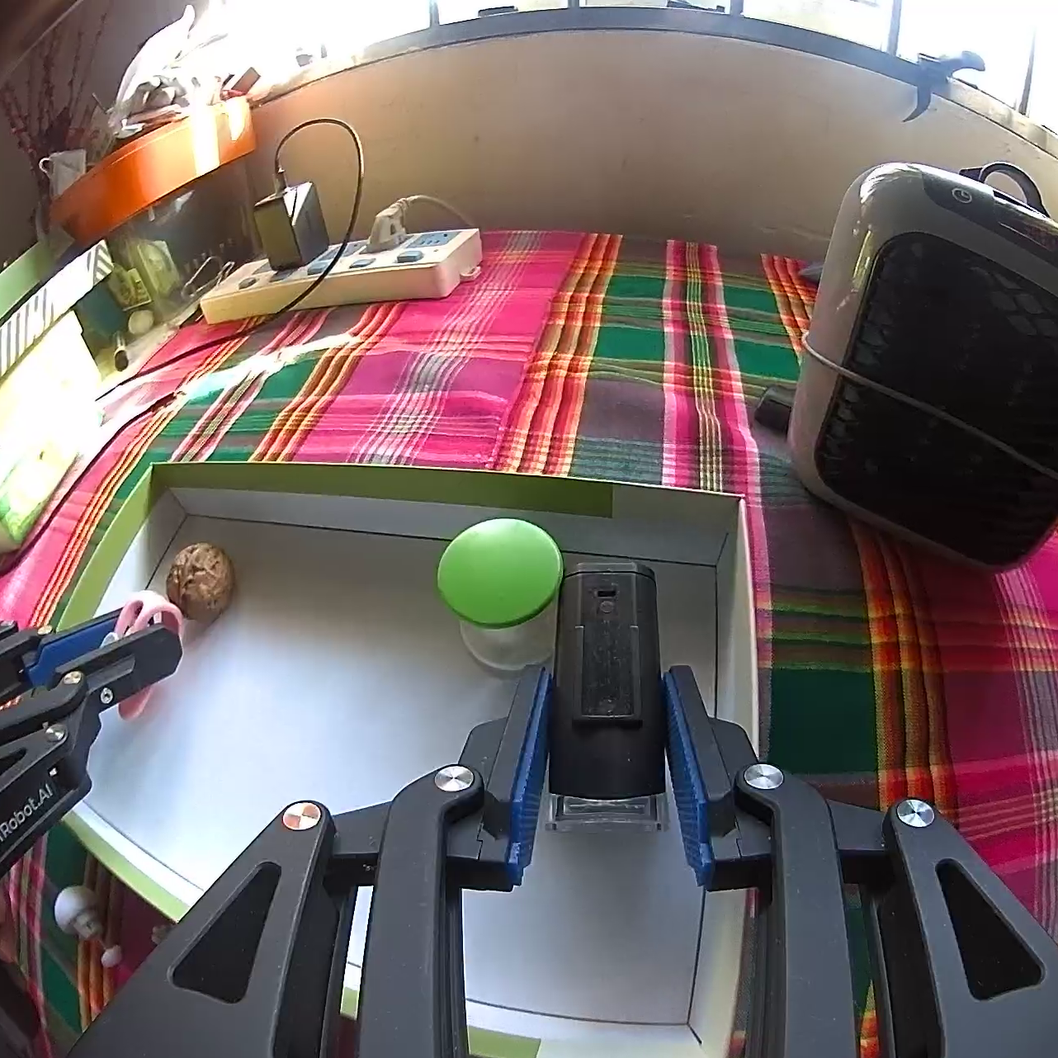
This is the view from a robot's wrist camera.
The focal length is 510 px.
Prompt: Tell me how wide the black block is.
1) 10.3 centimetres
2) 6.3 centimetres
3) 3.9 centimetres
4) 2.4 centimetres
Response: 4

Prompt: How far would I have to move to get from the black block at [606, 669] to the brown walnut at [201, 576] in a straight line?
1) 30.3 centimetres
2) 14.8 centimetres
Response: 2

